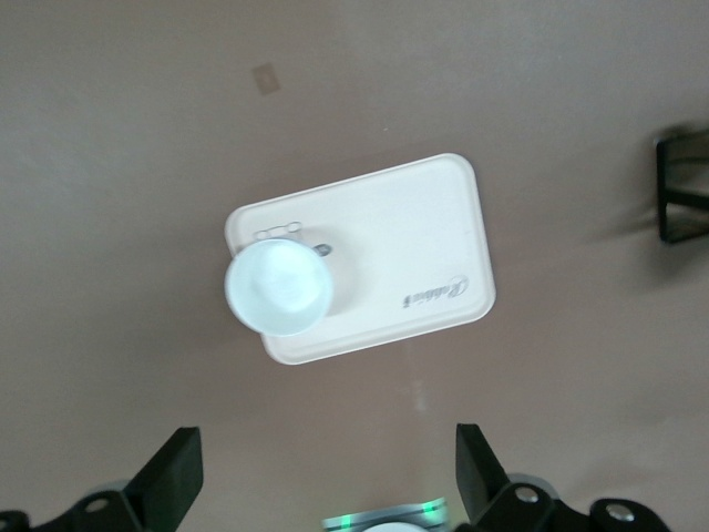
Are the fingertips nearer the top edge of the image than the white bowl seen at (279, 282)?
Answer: no
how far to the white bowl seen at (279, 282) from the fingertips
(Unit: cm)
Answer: 38.2 centimeters
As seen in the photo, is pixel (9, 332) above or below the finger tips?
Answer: above
